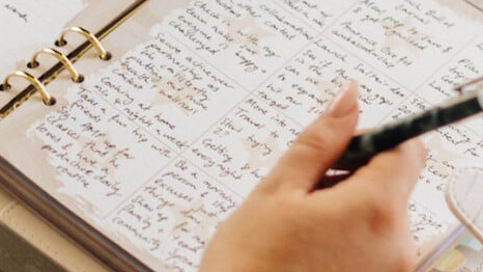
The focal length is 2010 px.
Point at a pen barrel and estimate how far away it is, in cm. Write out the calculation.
Location: (404, 132)
Edges: (333, 167), (477, 100)
Size in the image = √((477 − 333)² + (167 − 100)²) = 159 px
Actual size ≈ 5.2 cm
Distance = focal length × actual size / size in the image = 2010 × 5.2 / 159 = 65.7 cm
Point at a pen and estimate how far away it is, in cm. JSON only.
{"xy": [448, 113], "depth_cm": 64.4}
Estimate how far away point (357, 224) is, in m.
0.654
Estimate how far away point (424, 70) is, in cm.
73.7
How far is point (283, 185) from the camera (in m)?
0.665
